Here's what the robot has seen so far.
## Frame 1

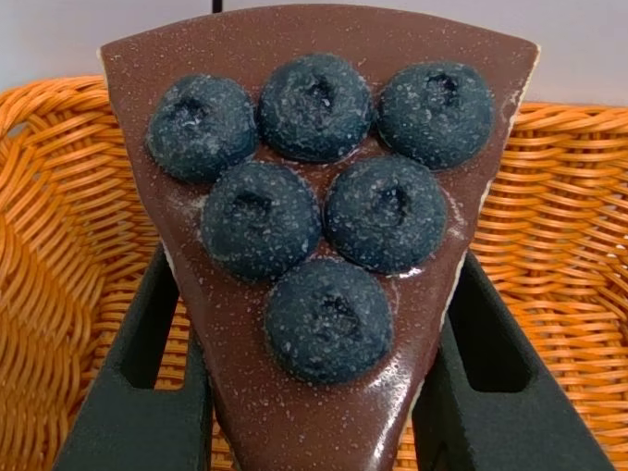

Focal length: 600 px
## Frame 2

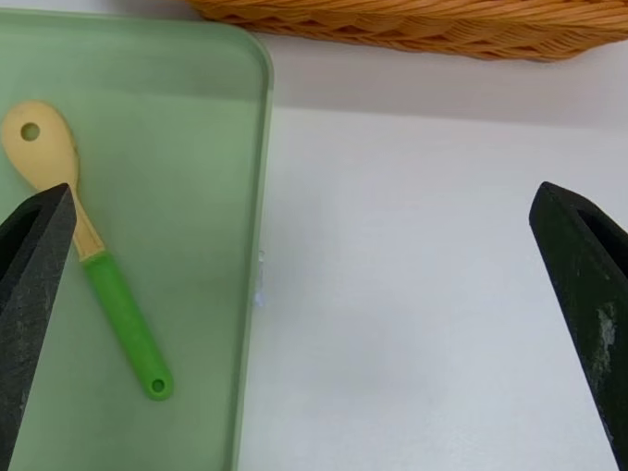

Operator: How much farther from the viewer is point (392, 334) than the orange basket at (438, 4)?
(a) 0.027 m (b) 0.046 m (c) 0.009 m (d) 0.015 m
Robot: b
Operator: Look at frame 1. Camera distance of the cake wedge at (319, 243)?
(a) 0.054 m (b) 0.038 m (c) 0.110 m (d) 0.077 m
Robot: d
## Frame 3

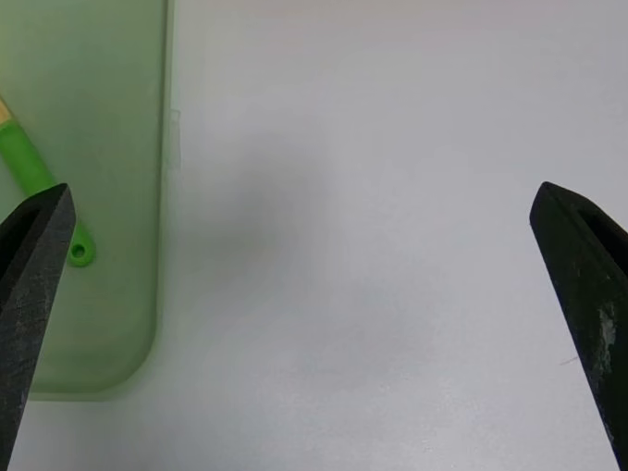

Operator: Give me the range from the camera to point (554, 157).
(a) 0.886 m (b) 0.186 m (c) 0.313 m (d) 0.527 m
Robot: c
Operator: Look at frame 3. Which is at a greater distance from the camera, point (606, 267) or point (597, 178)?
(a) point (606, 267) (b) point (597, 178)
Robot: b
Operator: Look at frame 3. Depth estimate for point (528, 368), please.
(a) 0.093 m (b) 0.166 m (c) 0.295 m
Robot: c
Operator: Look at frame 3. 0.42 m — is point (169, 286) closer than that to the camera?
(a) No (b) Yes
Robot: b
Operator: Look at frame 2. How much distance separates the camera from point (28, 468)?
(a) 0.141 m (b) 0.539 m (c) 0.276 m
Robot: c
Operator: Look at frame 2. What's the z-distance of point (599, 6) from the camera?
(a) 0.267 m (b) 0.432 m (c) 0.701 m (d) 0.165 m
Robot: a
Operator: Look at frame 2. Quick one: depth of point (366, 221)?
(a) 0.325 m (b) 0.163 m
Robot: a
